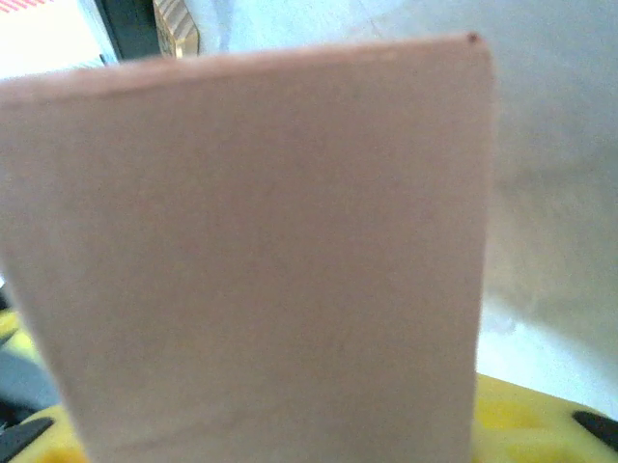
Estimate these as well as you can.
(1) Estimate the distance from the camera to pixel (358, 28). (Unit: inches)
Solution: About 3.7 inches.
(2) Estimate the distance that separates pixel (188, 188) and the card panel near (262, 251). (Unit: inches)
Solution: About 0.4 inches.
(3) Could you estimate how far the card panel near (262, 251) is from the camera in inches?
Solution: About 1.8 inches.
